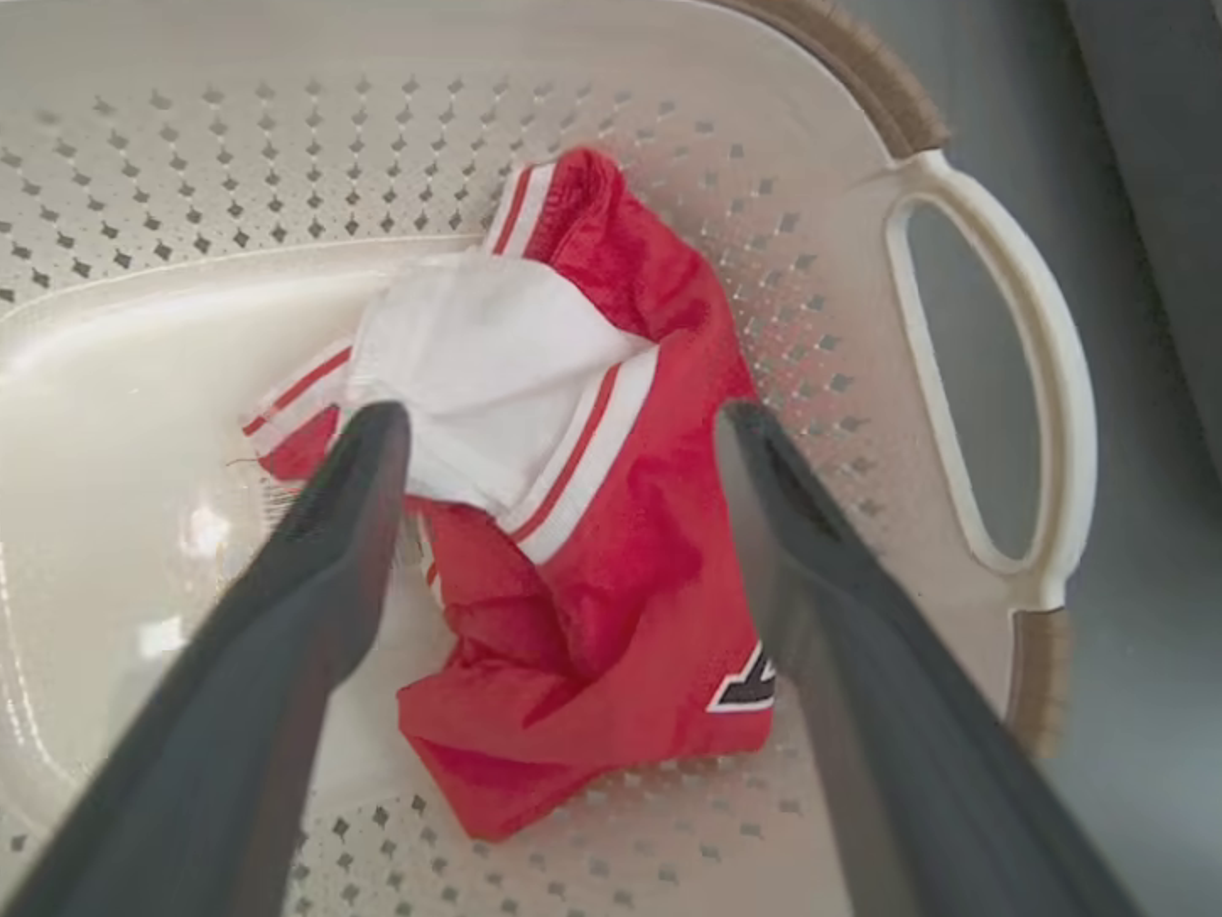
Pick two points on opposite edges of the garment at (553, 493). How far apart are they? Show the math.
Actual size: about 17.0 cm
Edge pixels: (434, 263), (689, 755)
Size in the image = sqrt((689 - 434)^2 + (755 - 263)^2) = 554 px
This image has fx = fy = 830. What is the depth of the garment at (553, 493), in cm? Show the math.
Depth = focal length * actual size / size in the image = 830 * 17.0 / 554 = 25.5 cm
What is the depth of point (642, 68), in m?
0.229
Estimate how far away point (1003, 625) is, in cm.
19.7
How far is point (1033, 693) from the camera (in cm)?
18.6
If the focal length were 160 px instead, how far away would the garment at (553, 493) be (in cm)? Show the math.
Depth = focal length * actual size / size in the image = 160 * 17.0 / 554 = 4.9 cm
